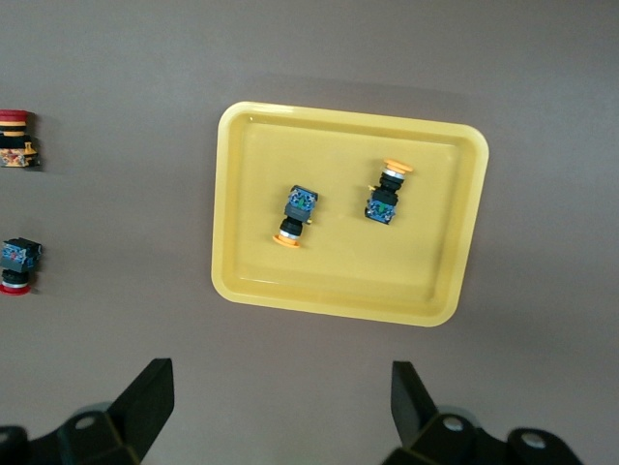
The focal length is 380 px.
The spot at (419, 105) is 0.0 inches above the table.
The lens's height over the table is 19.8 inches.
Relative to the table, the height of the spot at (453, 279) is 1.1 inches.
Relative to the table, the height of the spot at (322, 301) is 0.8 inches.
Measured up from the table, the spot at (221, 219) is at 1.2 inches.
